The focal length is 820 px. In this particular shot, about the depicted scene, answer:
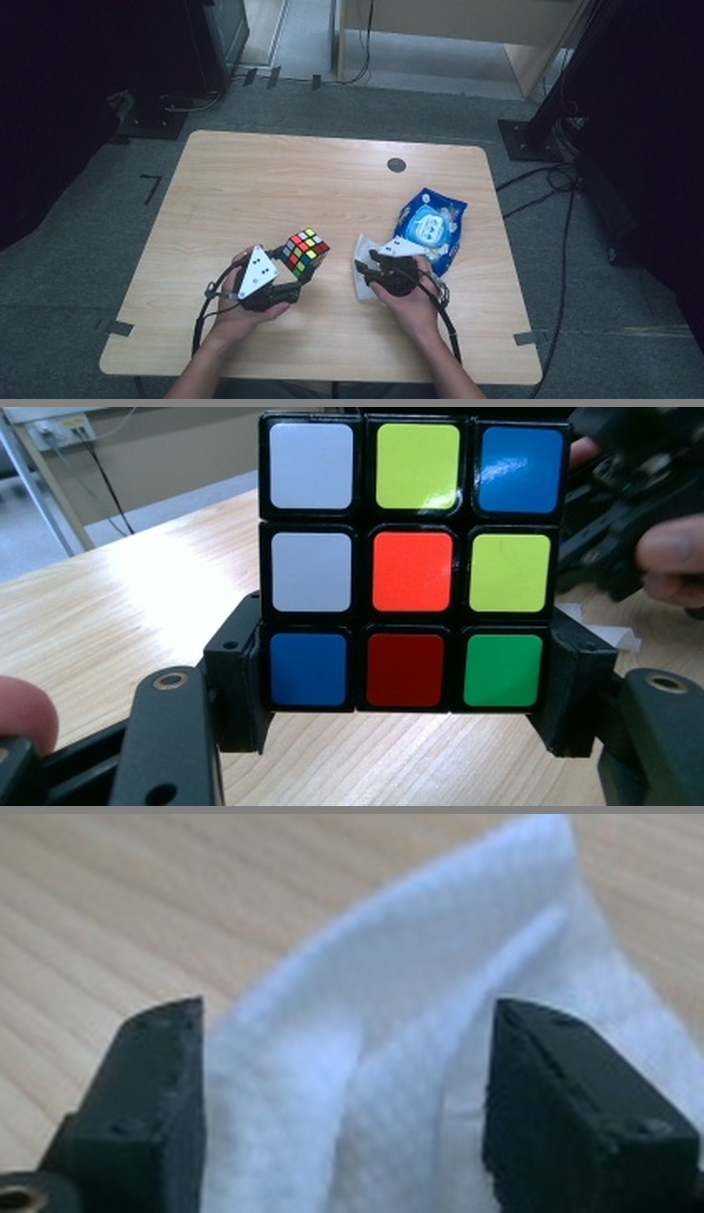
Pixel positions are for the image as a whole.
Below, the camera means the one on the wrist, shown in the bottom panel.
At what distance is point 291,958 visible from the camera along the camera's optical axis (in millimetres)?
140

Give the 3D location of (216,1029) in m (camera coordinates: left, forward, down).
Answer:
(0.022, 0.129, 0.003)

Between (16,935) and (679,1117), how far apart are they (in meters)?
0.13

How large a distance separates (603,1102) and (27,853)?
0.14m

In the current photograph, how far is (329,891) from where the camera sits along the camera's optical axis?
0.16 metres

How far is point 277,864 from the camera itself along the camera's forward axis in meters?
0.17

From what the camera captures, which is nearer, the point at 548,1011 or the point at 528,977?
the point at 548,1011

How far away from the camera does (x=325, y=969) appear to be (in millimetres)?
136

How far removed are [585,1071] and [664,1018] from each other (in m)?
0.07

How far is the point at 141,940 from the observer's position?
158 millimetres

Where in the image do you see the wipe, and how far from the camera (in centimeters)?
[371, 1188], 10.9 centimeters

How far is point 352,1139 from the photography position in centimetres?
11.6

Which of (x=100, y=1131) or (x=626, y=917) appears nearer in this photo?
(x=100, y=1131)

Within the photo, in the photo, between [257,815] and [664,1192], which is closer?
[664,1192]

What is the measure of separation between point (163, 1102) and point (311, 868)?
0.10 m

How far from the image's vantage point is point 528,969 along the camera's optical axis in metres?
0.14

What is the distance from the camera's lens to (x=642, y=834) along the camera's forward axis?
0.17 m

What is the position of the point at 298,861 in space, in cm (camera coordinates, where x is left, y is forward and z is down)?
(1.1, 16.9, -3.2)
